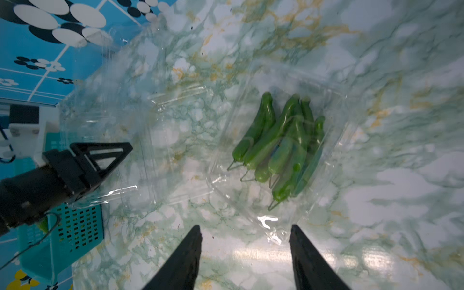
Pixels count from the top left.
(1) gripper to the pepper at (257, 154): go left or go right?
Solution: right
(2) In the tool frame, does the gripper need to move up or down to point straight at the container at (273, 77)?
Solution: up
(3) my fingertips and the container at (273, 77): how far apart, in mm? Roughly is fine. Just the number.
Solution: 202
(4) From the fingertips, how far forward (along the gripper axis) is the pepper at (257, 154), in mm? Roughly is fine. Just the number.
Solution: 111
